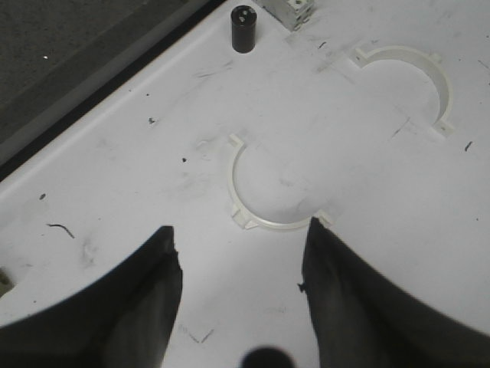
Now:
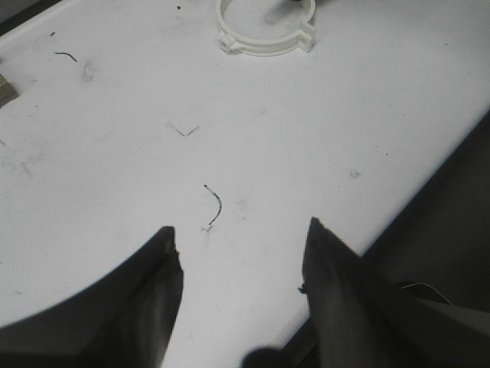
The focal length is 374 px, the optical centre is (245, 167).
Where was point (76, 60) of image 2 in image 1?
[73, 236]
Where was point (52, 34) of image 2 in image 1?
[42, 196]
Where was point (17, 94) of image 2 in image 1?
[12, 285]
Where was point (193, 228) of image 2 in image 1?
out of view
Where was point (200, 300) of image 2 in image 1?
out of view
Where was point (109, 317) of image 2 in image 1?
on the gripper
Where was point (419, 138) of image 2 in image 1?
hidden
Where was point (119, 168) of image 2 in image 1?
out of view
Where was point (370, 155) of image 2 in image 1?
out of view
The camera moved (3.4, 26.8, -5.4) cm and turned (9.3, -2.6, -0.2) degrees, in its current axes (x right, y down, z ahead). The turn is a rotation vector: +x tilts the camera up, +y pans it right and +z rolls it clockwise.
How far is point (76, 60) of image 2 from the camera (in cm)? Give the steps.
Match in image 1: (73, 236)
Lens distortion: small
With the camera's turn undone = (73, 236) rotated by (-9.3, 2.6, 0.2) degrees = (86, 299)
Parallax in y = 299 − 60 = 239 px
Pixels from centre = 299 − 167 = 132 px
Depth = (focal length × move down − pixels from centre × move ahead) / parallax = (374 × 26.8 − 132 × (-5.4)) / 239 = (10023.2 − (-712.8)) / 239 = 10736 / 239 = 44.9 cm
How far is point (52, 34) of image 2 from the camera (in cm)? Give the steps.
Match in image 1: (42, 196)
Lens distortion: small
With the camera's turn undone = (42, 196) rotated by (-9.3, 2.6, 0.2) degrees = (58, 256)
Parallax in y = 256 − 34 = 222 px
Pixels from centre = 256 − 167 = 89 px
Depth = (focal length × move down − pixels from centre × move ahead) / parallax = (374 × 26.8 − 89 × (-5.4)) / 222 = (10023.2 − (-480.6)) / 222 = 10503.8 / 222 = 47.3 cm
